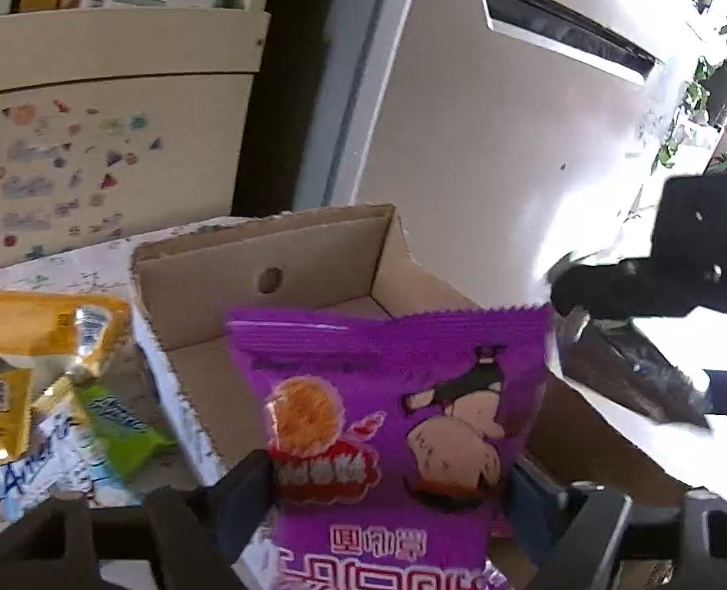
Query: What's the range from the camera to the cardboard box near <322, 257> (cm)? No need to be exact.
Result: The depth is 36 cm.
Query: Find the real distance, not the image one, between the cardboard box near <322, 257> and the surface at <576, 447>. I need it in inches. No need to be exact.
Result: 8 in or so.
